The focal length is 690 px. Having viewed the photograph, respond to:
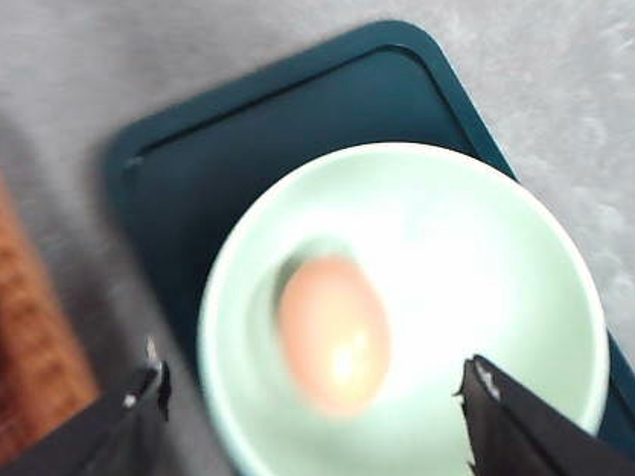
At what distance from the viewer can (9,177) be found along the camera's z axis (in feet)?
0.981

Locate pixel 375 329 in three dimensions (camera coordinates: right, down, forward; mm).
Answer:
(24, 38, 289)

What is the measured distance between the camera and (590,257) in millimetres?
316

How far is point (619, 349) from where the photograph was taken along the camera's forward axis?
30.2cm

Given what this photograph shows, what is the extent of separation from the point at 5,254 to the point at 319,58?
0.162 meters

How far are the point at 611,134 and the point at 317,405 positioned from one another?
190 millimetres

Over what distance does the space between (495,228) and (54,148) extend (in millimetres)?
191

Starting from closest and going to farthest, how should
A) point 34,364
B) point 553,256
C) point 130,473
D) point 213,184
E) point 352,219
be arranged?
point 130,473 < point 34,364 < point 553,256 < point 352,219 < point 213,184

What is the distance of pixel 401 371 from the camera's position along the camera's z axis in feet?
0.966

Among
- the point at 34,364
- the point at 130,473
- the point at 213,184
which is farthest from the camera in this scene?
the point at 213,184

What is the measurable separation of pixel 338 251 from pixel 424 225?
0.037 metres

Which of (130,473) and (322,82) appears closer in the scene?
(130,473)

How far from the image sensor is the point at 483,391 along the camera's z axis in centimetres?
11.5

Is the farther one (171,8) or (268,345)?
(171,8)

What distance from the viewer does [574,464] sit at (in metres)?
0.091

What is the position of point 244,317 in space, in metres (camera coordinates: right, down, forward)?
(-0.027, 0.029, 0.253)

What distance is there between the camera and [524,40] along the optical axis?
13.23 inches

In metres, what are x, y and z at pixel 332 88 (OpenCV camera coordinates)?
(0.007, -0.069, 0.319)

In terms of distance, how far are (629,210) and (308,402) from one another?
0.175 meters

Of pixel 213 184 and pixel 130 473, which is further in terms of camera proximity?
pixel 213 184

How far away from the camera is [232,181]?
0.305 m

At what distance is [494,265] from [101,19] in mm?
210

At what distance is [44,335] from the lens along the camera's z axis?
0.739 feet
